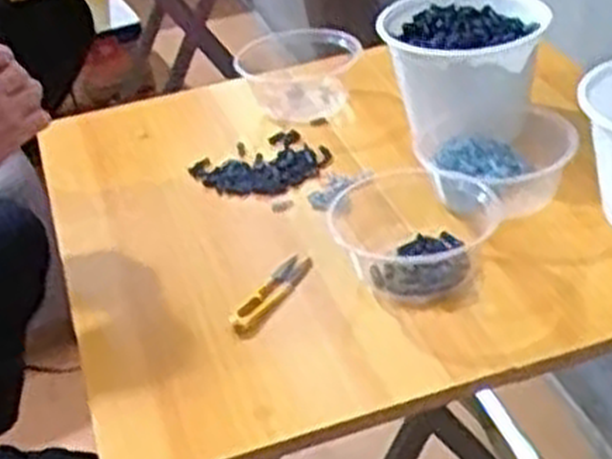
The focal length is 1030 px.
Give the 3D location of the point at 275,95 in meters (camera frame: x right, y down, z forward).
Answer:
(-0.036, -0.156, 1.194)

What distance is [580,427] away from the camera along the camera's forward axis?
145.0cm

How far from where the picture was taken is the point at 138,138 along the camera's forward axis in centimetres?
120.6

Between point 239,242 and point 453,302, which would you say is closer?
point 453,302

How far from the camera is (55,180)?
45.74 inches

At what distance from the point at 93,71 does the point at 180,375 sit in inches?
75.14

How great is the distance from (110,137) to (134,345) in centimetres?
40.1

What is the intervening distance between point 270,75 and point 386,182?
33.0 cm

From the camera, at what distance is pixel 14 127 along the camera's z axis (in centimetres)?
91.4

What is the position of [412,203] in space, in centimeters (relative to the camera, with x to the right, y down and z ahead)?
(9.9, -2.4, 94.9)

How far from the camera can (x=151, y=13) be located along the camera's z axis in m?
2.48

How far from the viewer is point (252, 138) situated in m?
1.14

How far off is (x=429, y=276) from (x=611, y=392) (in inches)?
21.23

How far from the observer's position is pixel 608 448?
4.498 ft

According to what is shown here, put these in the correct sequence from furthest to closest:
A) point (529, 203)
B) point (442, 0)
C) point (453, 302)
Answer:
point (442, 0) > point (529, 203) > point (453, 302)

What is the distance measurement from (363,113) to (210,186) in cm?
19.8

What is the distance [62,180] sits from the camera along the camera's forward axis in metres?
1.16

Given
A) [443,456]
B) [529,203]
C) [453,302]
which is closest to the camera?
[453,302]

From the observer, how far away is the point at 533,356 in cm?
76.9

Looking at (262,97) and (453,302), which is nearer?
(453,302)

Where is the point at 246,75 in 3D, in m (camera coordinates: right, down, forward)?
(-0.072, -0.187, 1.248)

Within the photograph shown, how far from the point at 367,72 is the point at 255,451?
22.24 inches

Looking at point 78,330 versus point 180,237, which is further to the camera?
point 180,237
